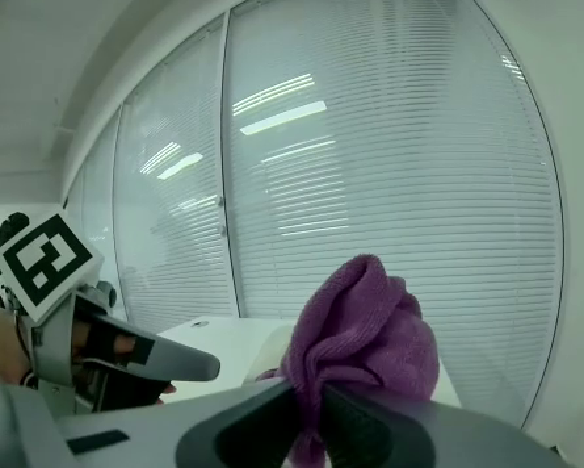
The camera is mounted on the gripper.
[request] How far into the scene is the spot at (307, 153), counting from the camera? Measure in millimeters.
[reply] About 624 mm.
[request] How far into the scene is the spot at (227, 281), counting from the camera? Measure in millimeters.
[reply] About 709 mm.
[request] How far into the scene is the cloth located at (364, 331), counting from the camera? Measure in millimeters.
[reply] About 79 mm.
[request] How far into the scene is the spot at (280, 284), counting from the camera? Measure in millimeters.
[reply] About 651 mm.
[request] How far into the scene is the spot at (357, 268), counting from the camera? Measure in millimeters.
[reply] About 91 mm.
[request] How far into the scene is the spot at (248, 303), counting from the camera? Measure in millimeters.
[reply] About 703 mm.
